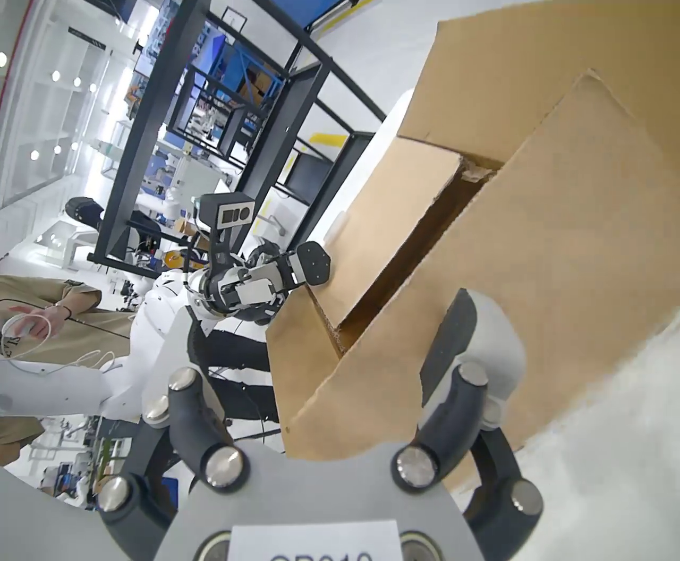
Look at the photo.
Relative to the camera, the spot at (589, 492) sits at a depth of 211 mm.
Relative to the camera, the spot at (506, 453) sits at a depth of 71 mm.
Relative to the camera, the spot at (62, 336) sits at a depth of 646 mm.
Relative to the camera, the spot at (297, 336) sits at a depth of 351 mm.
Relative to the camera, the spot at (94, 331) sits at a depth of 690 mm.
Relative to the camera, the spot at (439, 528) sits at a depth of 49 mm.
